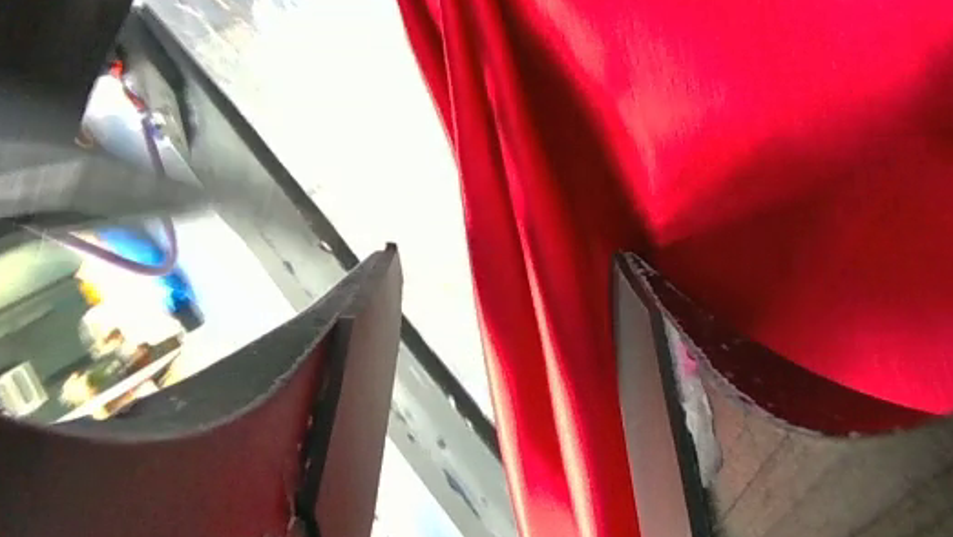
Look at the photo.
**Question:** Measure the gap from the fingertips to the red cloth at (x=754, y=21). Give it in cm. A rough figure will do.
**Answer:** about 7 cm

